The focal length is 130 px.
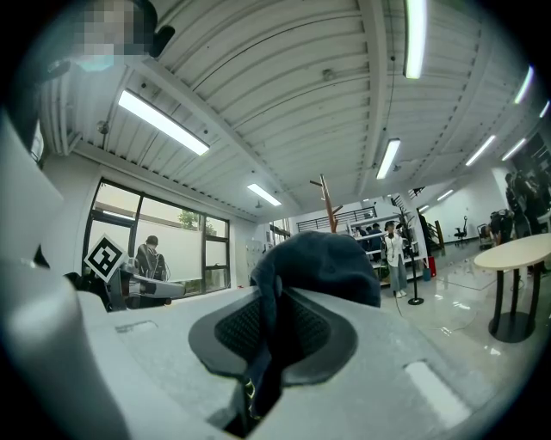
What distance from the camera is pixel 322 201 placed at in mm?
4072

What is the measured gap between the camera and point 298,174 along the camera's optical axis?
2682 millimetres

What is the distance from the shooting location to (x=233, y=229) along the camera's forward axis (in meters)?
3.921

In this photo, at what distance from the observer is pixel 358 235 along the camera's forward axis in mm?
3050

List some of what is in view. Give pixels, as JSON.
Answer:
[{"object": "cap", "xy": [323, 259]}]

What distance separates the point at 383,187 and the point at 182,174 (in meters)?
5.219

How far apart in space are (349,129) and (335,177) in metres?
1.311

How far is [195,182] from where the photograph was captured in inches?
97.87

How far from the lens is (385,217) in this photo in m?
3.087

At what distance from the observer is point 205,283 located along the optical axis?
2.872m

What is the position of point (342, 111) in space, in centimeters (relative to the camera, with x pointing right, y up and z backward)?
(84.2, 147.6, -131.2)

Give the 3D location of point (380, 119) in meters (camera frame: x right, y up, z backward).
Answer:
(1.334, 1.351, -1.161)

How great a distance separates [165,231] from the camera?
231.8 centimetres

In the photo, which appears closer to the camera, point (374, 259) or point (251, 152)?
point (251, 152)

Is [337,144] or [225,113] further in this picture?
[337,144]

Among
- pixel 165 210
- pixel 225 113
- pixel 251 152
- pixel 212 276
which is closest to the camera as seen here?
pixel 225 113

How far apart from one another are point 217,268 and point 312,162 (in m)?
3.544

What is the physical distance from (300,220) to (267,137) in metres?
5.672
